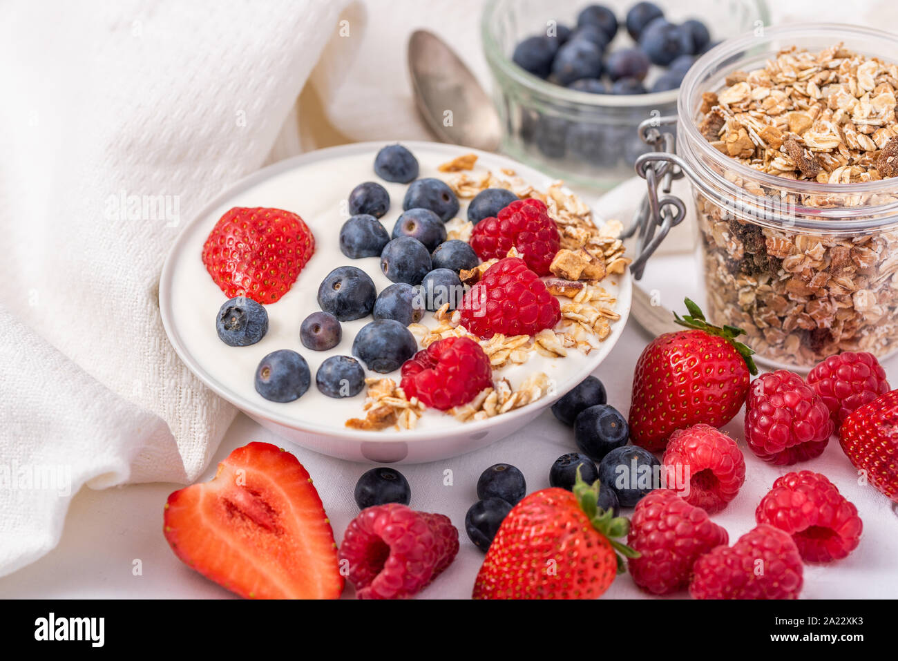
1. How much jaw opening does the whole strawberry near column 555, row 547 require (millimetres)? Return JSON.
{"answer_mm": 25}
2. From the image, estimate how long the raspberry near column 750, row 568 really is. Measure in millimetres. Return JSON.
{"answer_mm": 25}
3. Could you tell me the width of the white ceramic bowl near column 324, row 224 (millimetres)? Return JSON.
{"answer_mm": 106}
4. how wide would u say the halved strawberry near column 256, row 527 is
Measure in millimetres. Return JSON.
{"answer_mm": 35}
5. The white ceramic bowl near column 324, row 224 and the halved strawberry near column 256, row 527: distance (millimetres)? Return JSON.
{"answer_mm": 94}
